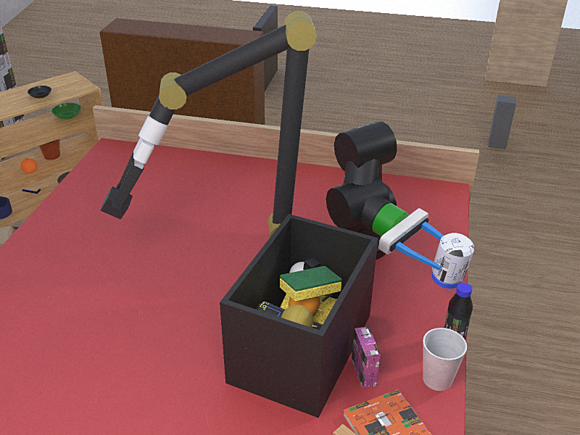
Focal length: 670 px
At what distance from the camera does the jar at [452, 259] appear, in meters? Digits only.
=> 1.35
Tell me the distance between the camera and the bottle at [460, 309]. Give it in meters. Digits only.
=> 1.35
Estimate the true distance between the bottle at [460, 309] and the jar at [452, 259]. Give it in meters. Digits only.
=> 0.10
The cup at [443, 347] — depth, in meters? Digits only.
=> 1.34
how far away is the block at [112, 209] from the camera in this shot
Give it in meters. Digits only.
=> 1.46
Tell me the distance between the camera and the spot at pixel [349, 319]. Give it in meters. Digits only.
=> 1.31
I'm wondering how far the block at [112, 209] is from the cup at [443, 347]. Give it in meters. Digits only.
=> 0.75
